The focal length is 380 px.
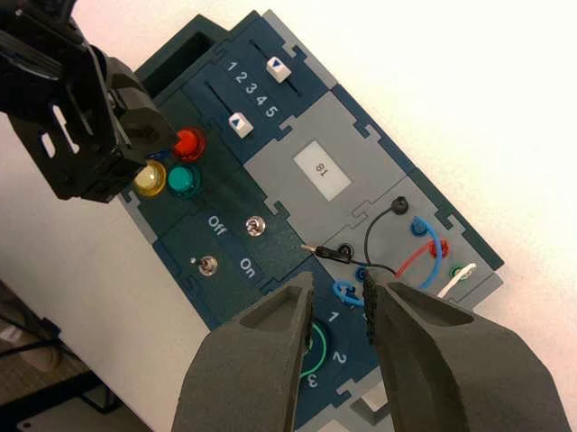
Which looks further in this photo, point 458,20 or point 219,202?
point 458,20

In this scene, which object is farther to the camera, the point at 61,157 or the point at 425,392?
the point at 61,157

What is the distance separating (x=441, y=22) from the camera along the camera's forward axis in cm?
38.1

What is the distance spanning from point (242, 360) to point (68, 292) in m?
0.47

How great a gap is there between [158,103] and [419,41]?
10.48 inches

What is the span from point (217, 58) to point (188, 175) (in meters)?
0.11

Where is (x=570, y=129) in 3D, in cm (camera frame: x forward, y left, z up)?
(34.0, -26.6, 8.2)

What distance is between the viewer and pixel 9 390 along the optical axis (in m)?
1.32

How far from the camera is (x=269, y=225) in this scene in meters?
0.32

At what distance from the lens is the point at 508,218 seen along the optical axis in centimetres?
34.4

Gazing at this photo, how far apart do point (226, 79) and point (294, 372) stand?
1.006 ft

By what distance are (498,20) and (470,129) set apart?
11.8cm

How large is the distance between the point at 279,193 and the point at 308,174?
1.12 inches

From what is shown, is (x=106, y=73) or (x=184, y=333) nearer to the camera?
(x=106, y=73)

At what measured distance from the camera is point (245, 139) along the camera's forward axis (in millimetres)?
327

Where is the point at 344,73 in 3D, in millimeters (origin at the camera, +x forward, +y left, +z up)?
(400, -60, 151)

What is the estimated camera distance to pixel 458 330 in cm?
6.7

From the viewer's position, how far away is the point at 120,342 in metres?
0.43

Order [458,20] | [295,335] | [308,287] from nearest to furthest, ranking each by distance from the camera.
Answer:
[295,335], [308,287], [458,20]

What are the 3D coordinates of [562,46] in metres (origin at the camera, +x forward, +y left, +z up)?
(0.349, -0.266, 0.166)

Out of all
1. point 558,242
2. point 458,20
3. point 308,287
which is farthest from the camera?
point 458,20

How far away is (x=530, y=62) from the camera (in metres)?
0.35

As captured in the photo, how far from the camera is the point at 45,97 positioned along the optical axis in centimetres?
21.4
